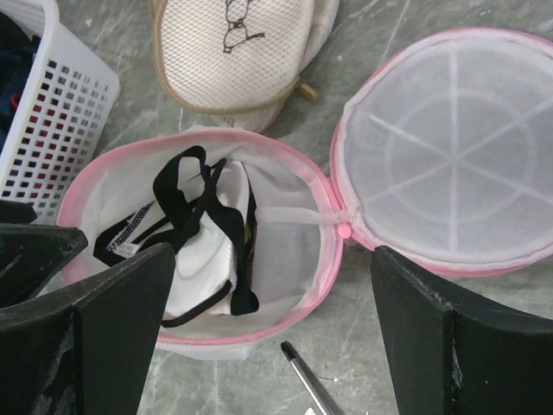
The laundry bag near <285, 251> — how far ahead of the fingertips along the approach axis, in cm? Around 4.8 cm.
How close are the fingertips to the bra near <212, 238>, distance-wise, in cm? Around 7.5 cm.
How far left or right of the fingertips is the laundry bag near <285, 251>, in cm? 0.5 cm to the right.
